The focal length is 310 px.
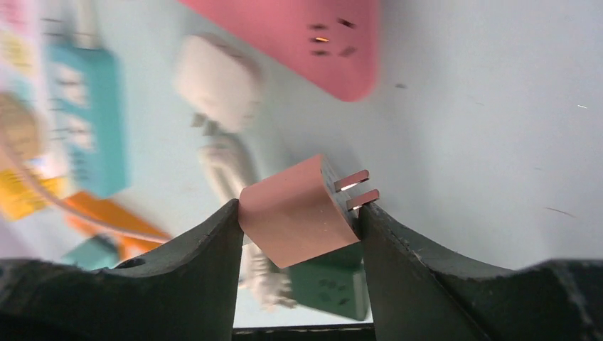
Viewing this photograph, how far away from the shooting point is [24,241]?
0.602 metres

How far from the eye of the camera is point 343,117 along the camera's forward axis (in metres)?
0.208

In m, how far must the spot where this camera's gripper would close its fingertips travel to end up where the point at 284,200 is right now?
0.026

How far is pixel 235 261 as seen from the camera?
0.118 metres

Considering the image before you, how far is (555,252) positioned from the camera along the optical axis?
18.7cm

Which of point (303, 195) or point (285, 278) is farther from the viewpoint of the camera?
point (285, 278)

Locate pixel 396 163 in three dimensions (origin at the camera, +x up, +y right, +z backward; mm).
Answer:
(5, 62, -206)

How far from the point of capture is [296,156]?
23.8 centimetres

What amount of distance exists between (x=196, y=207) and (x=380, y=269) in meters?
0.255

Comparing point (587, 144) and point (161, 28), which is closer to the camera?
point (587, 144)

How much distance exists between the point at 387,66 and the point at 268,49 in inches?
2.78

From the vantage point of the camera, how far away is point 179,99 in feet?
0.865

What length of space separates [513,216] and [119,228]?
1.276 feet

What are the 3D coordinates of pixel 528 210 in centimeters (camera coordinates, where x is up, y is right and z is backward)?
(-2.4, 13.6, -18.3)

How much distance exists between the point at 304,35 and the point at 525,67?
114 millimetres

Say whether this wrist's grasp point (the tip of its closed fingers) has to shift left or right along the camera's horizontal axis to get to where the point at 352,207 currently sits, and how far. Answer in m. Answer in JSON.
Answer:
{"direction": "right", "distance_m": 0.022}

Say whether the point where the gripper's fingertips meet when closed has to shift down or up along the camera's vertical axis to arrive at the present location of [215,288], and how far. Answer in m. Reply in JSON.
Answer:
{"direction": "down", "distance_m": 0.019}

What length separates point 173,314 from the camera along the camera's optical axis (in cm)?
6.4

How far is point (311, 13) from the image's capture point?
0.153 meters

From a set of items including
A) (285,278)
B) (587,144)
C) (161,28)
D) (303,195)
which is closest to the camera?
(303,195)

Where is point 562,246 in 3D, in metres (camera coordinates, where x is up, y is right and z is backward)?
(-0.046, 0.157, -0.184)

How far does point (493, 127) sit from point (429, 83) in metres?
0.044

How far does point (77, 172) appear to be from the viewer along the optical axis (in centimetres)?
33.3

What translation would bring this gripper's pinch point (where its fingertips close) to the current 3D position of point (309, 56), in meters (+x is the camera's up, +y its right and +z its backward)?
(0.078, 0.004, -0.013)

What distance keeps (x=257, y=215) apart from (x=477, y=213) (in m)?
0.149

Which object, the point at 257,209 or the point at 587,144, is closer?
the point at 257,209

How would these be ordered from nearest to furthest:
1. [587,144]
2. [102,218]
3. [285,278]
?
[587,144] < [285,278] < [102,218]
